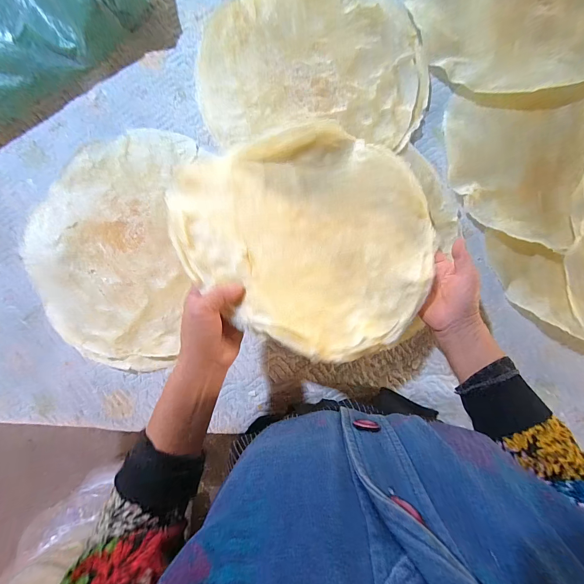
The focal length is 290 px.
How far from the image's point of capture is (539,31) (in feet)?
1.485

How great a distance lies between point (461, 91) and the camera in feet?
1.533

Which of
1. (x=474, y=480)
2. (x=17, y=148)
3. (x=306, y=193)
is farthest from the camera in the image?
(x=17, y=148)

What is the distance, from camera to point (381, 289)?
0.400 metres

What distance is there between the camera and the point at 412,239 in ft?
1.375

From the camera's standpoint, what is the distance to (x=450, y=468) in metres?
0.210

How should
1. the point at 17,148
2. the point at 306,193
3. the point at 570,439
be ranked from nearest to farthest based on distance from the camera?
1. the point at 570,439
2. the point at 306,193
3. the point at 17,148

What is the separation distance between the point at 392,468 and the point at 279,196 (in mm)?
368

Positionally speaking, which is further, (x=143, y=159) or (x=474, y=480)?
(x=143, y=159)

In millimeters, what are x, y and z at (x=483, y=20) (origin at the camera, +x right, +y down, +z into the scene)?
(317, -448, 464)

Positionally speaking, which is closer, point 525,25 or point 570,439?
point 570,439

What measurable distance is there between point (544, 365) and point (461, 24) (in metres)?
0.584

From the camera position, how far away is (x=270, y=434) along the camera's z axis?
0.298m

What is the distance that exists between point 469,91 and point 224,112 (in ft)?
1.322

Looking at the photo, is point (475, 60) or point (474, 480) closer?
point (474, 480)

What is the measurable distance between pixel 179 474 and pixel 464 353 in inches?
14.18

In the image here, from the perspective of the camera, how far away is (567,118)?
0.445m

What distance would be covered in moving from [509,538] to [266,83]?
60.7 centimetres

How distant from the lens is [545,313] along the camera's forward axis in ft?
1.440

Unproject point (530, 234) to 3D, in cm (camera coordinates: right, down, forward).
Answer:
(38.4, -9.2, 45.3)

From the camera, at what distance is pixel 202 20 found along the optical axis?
49.0cm

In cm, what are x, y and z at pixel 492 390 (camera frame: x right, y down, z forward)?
(23.7, 11.5, 33.4)

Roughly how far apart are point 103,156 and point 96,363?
340 mm
